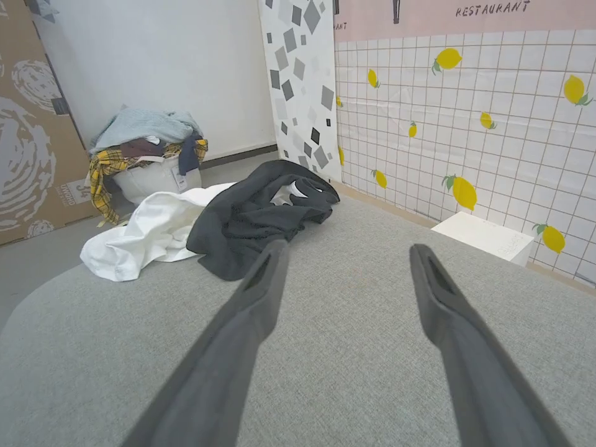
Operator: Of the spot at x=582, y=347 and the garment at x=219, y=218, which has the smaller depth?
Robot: the spot at x=582, y=347
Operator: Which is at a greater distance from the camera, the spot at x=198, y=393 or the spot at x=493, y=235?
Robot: the spot at x=493, y=235
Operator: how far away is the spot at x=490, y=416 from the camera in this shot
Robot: ~0.052 m
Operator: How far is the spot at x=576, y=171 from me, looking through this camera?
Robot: ~0.609 m
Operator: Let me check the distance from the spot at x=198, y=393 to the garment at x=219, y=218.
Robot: ~0.335 m
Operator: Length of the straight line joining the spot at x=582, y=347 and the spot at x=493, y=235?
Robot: ~0.622 m
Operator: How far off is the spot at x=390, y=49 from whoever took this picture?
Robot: ~0.919 m
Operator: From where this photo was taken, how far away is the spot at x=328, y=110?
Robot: ~1.262 m
